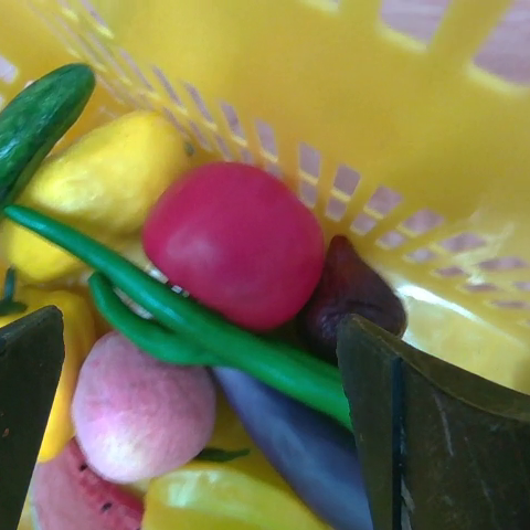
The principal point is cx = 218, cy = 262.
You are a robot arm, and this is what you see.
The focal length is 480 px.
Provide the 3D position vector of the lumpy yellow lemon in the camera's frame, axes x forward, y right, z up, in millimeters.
(222, -56, 37)

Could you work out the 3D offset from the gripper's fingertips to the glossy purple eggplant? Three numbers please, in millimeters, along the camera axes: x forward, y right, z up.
(71, 42, -66)

